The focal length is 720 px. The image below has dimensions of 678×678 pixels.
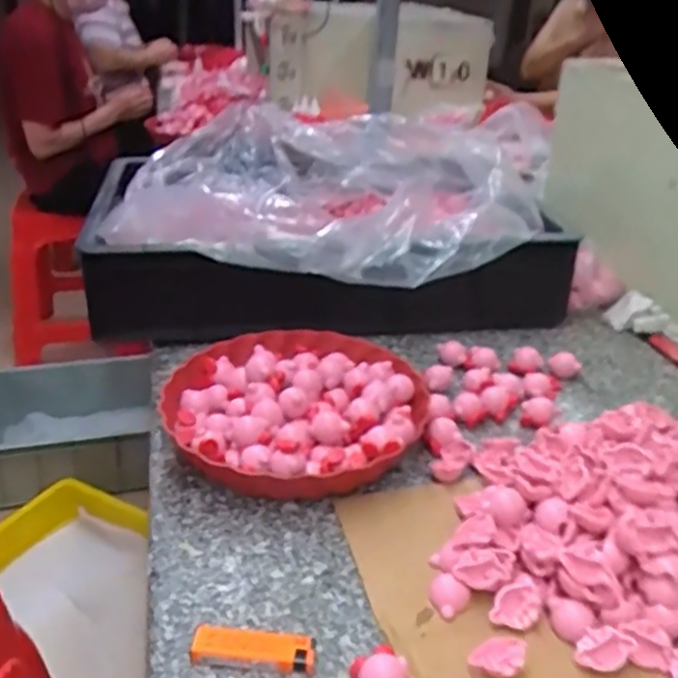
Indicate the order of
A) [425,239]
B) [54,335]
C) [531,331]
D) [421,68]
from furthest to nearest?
[54,335] > [421,68] > [531,331] > [425,239]

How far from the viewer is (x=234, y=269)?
31.12 inches

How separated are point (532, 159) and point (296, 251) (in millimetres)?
913

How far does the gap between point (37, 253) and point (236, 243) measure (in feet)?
5.387

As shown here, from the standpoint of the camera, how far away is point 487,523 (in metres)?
0.540

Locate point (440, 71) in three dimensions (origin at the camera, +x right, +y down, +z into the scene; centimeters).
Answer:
(25.3, -66.4, 179.0)

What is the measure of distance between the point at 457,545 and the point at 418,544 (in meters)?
0.038

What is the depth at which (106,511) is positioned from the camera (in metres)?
1.595

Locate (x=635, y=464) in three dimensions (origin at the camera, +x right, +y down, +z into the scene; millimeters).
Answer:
(222, 93, 537)

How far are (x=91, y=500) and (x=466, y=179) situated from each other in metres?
1.095

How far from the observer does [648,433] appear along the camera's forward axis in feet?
1.872

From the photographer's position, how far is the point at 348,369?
0.720 meters

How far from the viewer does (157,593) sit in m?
0.522

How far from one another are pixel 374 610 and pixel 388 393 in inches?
8.59

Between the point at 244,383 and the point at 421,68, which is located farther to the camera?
the point at 421,68

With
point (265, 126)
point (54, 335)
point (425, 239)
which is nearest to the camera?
point (425, 239)

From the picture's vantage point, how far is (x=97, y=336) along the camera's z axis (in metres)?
0.806

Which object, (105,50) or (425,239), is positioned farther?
(105,50)

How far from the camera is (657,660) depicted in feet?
1.508

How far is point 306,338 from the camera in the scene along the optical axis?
78.2cm

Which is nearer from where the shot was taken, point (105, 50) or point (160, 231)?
point (160, 231)

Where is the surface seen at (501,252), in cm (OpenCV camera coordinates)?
(18.4, -9.8, 81.4)

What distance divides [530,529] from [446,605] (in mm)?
83
